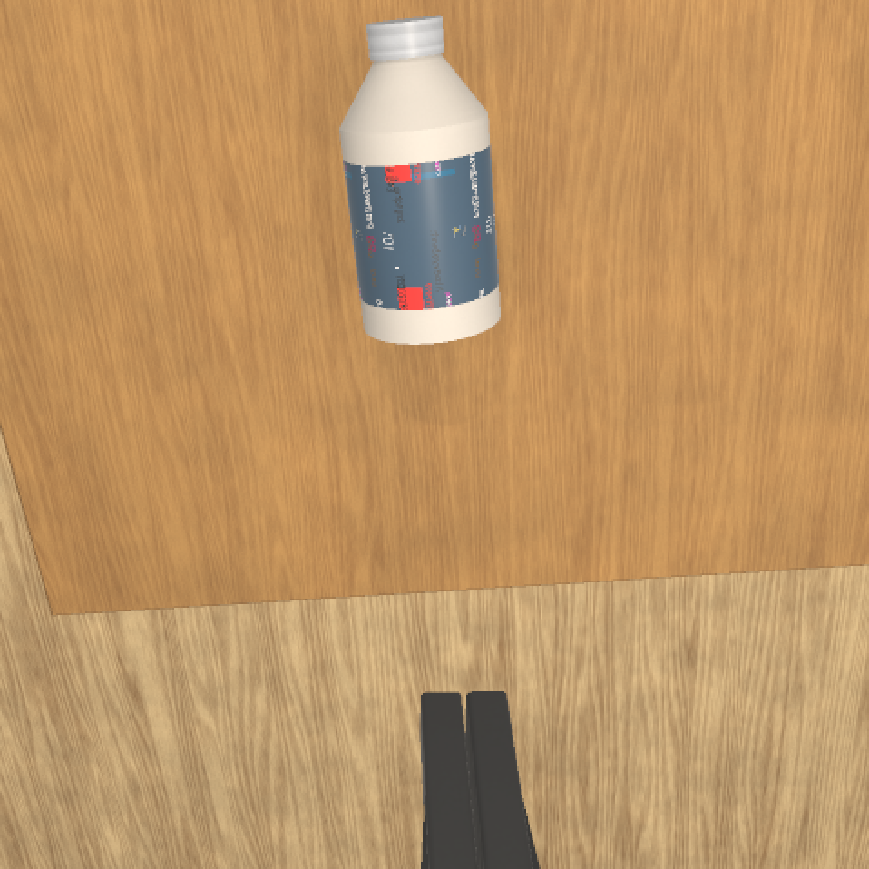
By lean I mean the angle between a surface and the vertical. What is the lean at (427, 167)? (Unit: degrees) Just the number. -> 83
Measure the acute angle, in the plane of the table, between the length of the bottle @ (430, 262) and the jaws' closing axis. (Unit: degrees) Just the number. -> 84
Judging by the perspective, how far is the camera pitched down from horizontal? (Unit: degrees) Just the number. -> 65
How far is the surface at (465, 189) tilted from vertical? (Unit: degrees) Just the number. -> 53
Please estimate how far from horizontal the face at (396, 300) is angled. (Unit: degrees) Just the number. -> 27
